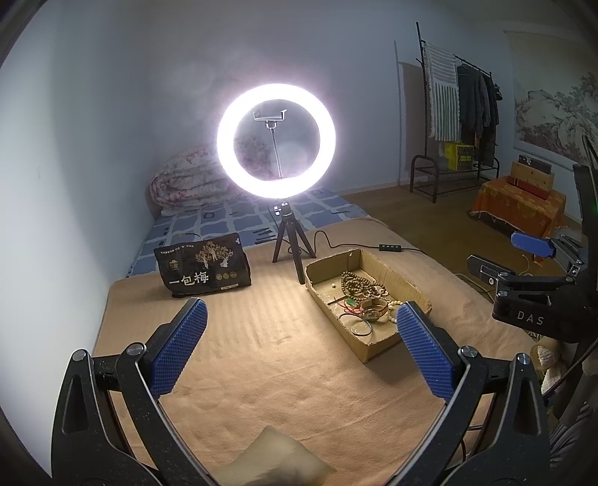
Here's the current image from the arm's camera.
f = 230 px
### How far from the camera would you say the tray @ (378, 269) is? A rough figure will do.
21 inches

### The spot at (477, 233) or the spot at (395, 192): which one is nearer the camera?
The spot at (477, 233)

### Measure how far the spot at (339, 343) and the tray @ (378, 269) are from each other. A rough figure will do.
8 inches

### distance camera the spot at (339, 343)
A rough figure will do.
16 inches

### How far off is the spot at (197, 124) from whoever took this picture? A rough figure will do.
55 inches

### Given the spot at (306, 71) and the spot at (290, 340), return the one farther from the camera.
The spot at (306, 71)

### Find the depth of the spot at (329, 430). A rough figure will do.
10 inches

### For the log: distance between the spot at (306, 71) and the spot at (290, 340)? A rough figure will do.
72 inches

